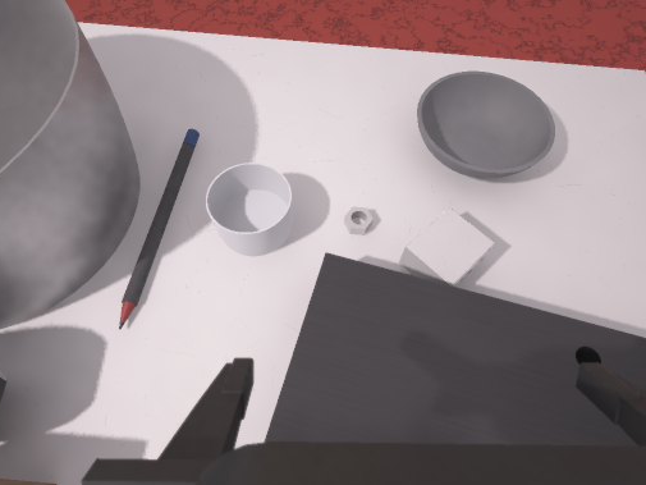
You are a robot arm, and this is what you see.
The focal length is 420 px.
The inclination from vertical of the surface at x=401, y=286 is 90 degrees.
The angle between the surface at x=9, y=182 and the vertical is 0 degrees.
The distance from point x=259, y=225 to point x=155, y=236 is 6.5 centimetres.
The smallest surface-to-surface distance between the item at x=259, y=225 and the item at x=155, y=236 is 3.2 centimetres.
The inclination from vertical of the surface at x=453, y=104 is 42 degrees.
